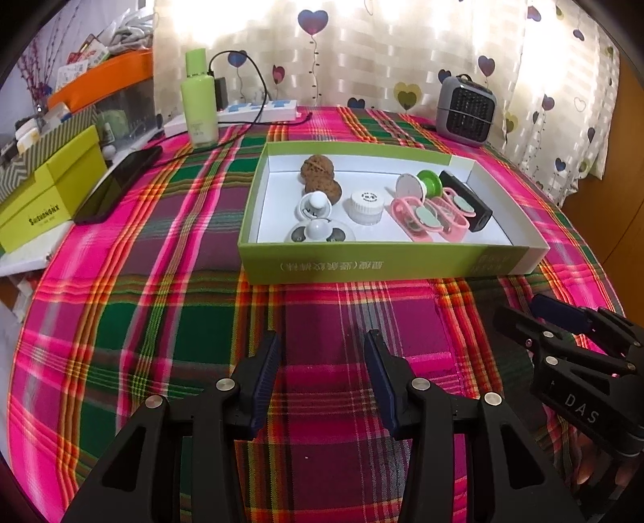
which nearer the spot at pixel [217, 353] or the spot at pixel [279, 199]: The spot at pixel [217, 353].
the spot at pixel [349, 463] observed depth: 9.0cm.
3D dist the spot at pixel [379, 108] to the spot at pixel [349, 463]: 63.2cm.
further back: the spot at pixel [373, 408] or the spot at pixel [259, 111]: The spot at pixel [259, 111].
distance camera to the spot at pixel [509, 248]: 13.6cm.
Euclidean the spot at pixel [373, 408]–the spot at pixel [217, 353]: 8.7cm.
